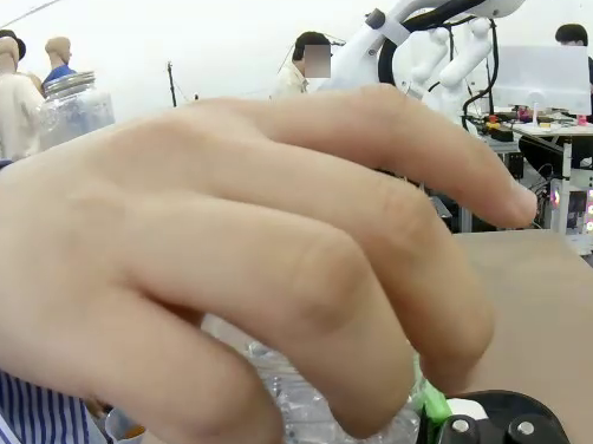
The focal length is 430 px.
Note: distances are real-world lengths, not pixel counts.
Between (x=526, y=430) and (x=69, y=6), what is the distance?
4434 mm

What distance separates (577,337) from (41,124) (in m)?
0.945

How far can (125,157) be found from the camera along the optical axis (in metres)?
0.092

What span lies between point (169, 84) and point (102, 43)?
0.807 m

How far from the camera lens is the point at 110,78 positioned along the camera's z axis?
11.529 feet

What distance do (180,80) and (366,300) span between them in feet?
12.427

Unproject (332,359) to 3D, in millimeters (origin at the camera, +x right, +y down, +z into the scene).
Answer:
(7, 25, 75)

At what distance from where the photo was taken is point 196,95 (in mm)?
3534

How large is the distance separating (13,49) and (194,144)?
244.5cm

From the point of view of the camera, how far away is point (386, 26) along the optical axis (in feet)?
1.585

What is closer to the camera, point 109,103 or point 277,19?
point 109,103

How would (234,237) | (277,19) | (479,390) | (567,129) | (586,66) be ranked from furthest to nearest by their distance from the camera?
1. (277,19)
2. (567,129)
3. (586,66)
4. (479,390)
5. (234,237)

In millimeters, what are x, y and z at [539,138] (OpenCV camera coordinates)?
(1439, -537, 2241)

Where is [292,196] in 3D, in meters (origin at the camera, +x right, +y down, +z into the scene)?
(-0.001, -0.005, 0.086)

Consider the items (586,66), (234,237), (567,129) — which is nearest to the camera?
(234,237)

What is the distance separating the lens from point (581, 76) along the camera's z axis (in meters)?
1.827

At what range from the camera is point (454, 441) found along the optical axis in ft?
0.294

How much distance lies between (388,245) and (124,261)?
0.053 meters

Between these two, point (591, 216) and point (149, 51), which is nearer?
point (591, 216)

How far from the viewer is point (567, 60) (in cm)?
184.5

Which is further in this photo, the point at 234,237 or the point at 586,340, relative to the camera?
the point at 586,340

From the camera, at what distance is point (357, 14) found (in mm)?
3213

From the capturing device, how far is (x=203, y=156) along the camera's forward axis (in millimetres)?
90
